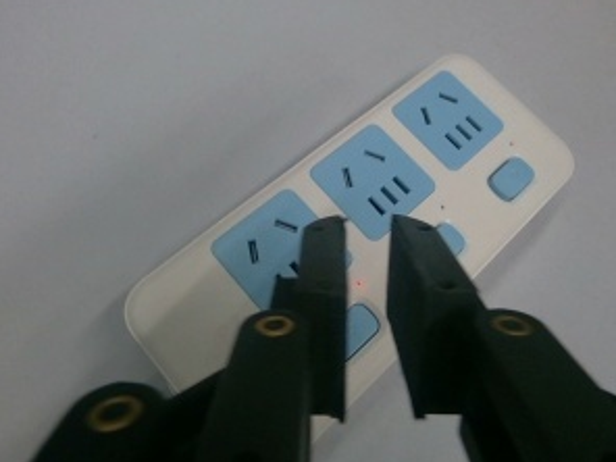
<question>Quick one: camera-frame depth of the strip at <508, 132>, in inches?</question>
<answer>6.9 inches</answer>
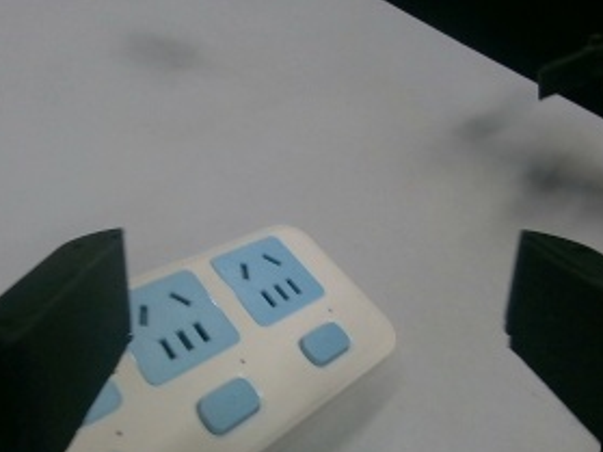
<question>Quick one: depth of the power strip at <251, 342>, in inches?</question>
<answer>6.3 inches</answer>
